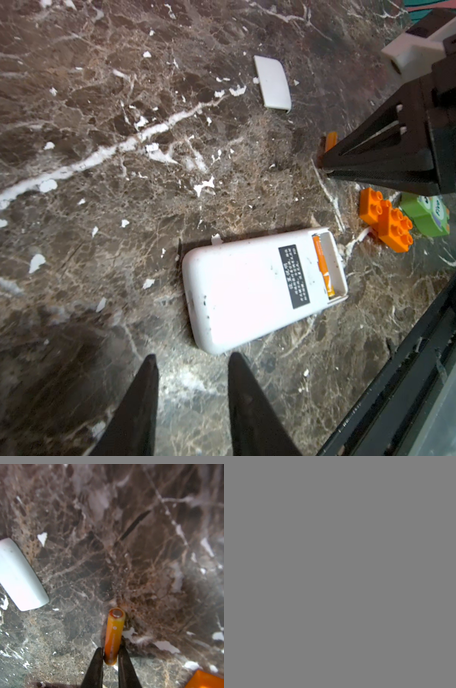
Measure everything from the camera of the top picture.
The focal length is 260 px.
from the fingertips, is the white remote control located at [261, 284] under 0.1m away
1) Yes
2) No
1) Yes
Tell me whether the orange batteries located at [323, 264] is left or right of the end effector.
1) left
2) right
2) right
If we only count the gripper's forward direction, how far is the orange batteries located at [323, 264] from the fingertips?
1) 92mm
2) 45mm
1) 92mm
